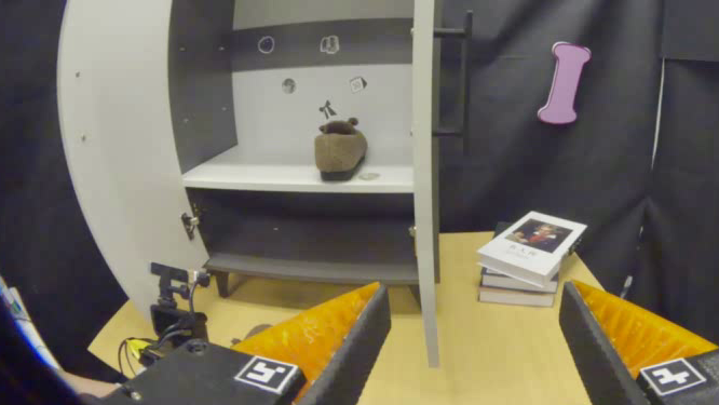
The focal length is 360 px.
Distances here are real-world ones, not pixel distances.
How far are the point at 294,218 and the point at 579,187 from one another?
3.092 feet

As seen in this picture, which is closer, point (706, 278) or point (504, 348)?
point (504, 348)

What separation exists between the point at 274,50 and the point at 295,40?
6.0 centimetres

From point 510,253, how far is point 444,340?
1.031ft

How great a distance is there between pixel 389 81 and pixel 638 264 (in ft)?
4.162

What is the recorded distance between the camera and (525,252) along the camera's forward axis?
749mm

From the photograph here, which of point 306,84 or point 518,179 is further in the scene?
point 518,179

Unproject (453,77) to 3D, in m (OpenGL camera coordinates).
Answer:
(0.272, 0.430, -0.950)

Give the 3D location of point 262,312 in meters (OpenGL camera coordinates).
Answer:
(-0.223, -0.266, -0.694)

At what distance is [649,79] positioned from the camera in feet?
2.541

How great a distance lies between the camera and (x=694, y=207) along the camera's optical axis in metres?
0.713

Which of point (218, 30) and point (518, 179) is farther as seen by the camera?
point (518, 179)

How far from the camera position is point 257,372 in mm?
86

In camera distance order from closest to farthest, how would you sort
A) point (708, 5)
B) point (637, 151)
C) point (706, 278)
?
point (708, 5)
point (706, 278)
point (637, 151)

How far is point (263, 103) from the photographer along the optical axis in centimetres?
83.4

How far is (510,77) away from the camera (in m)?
0.912

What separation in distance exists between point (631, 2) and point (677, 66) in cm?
30.2

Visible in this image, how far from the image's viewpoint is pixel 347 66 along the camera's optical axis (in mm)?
765

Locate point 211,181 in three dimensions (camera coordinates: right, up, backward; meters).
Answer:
(-0.296, 0.033, -0.633)

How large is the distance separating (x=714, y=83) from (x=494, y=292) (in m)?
0.941

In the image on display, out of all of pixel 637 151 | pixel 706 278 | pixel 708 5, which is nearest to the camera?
pixel 708 5

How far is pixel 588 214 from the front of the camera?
1.062 meters

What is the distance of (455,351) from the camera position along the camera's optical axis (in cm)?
55.4
